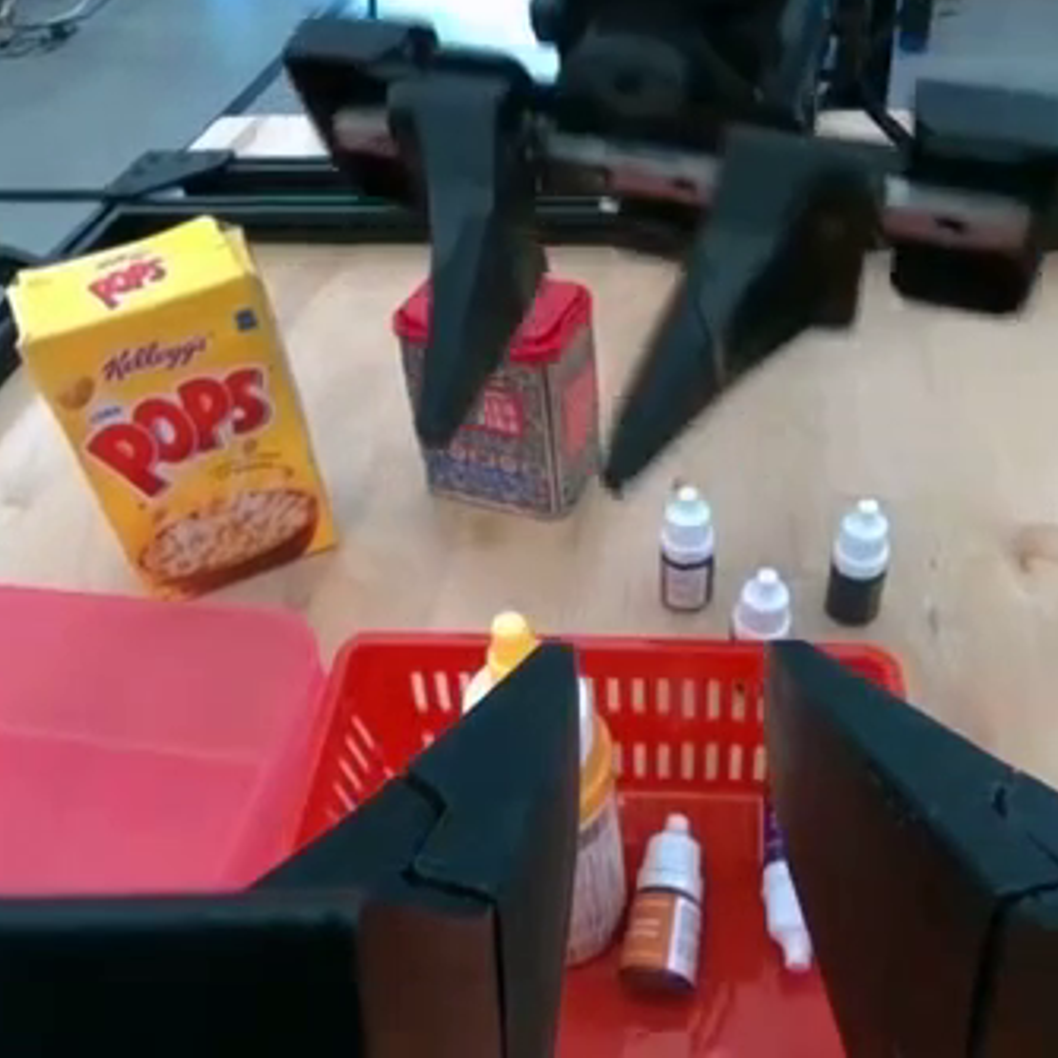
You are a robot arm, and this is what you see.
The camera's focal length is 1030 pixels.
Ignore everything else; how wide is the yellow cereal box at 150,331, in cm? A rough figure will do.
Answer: 7 cm
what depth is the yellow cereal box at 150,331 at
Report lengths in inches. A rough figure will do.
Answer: 12 in
